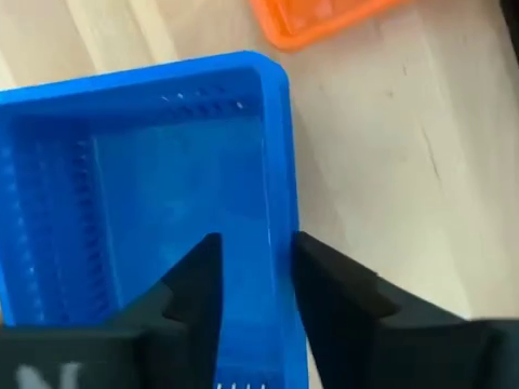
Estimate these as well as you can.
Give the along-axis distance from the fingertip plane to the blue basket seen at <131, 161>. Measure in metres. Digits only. 0.091
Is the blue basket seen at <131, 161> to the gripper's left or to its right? left
